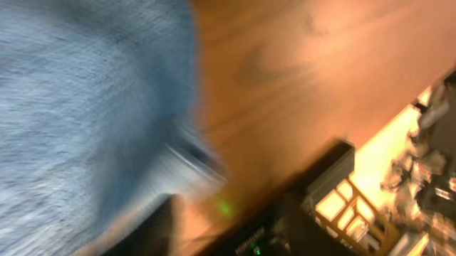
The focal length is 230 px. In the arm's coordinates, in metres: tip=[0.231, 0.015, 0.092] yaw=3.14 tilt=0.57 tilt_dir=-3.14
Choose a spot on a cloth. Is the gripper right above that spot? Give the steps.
Cloth: pixel (98, 77)
Where the gripper would land: (151, 123)
Offset right in the image: about -0.029 m
Offset up in the image: about 0.039 m
Image right, in the arm's axes = (cos(yaw), sin(yaw)) = (cos(3.14), sin(3.14)) = (-1.000, 0.002)
Image up, in the arm's axes = (-sin(yaw), cos(yaw)) = (-0.002, -1.000)
Move = offset right * image right + offset up * image up = -0.029 * (-1.000, 0.002) + 0.039 * (-0.002, -1.000) = (0.029, -0.039) m
Goal = tip + move = (0.231, 0.015) + (0.029, -0.039) = (0.260, -0.024) m
Distance to move = sqrt(0.029^2 + (-0.039)^2) = 0.049 m
Lined up (within 0.02 m)? 0.049 >= 0.02, so no
